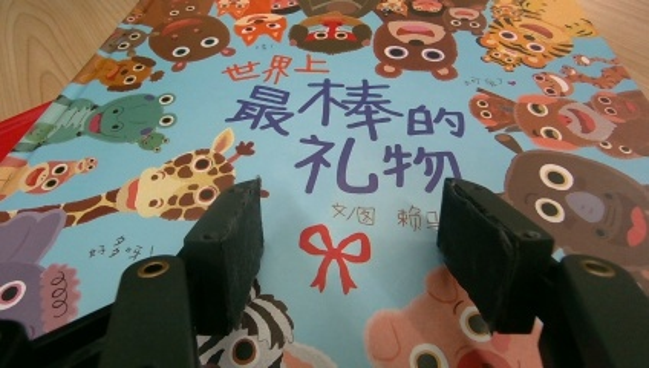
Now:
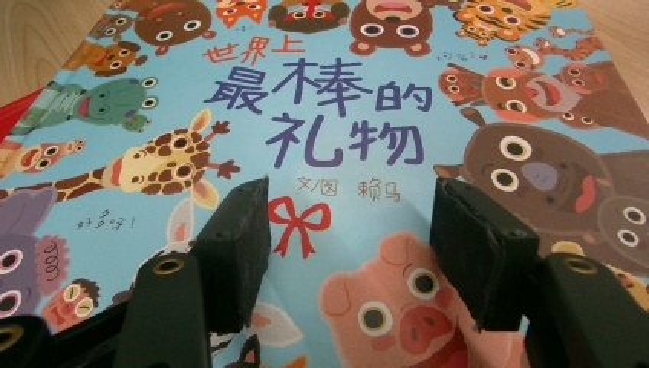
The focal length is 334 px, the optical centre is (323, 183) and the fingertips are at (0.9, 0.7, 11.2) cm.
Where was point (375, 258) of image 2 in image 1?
[422, 294]
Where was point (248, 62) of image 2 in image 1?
[271, 80]
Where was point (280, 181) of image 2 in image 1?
[313, 208]
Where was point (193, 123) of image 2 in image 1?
[215, 143]
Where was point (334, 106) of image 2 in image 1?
[364, 129]
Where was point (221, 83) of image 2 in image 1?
[243, 102]
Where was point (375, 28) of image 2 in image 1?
[400, 51]
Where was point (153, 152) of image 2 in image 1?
[173, 173]
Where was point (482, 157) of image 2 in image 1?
[523, 185]
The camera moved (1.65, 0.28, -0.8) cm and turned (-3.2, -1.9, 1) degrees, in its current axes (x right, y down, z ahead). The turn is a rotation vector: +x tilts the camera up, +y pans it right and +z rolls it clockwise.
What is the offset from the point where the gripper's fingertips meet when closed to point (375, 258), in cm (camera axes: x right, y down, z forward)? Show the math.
In image 1: (422, 294)
Lens distortion: small
Corrected for the turn = (422, 294) rotated by (3.2, 1.9, -1) degrees = (434, 273)
Parallax in x = 434 − 375 = 59 px
Pixels from centre = 434 − 323 = 111 px
Depth = (focal length × move right − pixels from centre × move ahead) ÷ parallax = (334 × 1.65 − 111 × (-0.8)) ÷ 59 = (551.1 − (-88.8)) ÷ 59 = 639.9 ÷ 59 = 10.8 cm
Right of the camera = (x − centre x) × depth ÷ focal length = (375 − 323) × 10.8 ÷ 334 = 1.7 cm
Down from the camera = (y − centre y) × depth ÷ focal length = (258 − 183) × 10.8 ÷ 334 = 2.4 cm
Offset = (right, down, depth) − fingertips = (1.7, 2.4, 10.8) − (0.9, 0.7, 11.2) = (0.8, 1.7, -0.4) cm
Between the fingers? maybe
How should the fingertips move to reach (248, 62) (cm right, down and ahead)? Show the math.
In image 1: (271, 80)
Lens distortion: small
Corrected for the turn = (271, 80) rotated by (3.2, 1.9, -1) degrees = (279, 61)
Parallax in x = 279 − 248 = 31 px
Pixels from centre = 279 − 323 = -44 px
Depth = (focal length × move right − pixels from centre × move ahead) ÷ parallax = (334 × 1.65 − (-44) × (-0.8)) ÷ 31 = (551.1 − 35.2) ÷ 31 = 515.9 ÷ 31 = 16.6 cm
Right of the camera = (x − centre x) × depth ÷ focal length = (248 − 323) × 16.6 ÷ 334 = -3.7 cm
Down from the camera = (y − centre y) × depth ÷ focal length = (62 − 183) × 16.6 ÷ 334 = -6.0 cm
Offset = (right, down, depth) − fingertips = (-3.7, -6.0, 16.6) − (0.9, 0.7, 11.2) = (-4.6, -6.7, 5.4) cm
Between the fingers? no
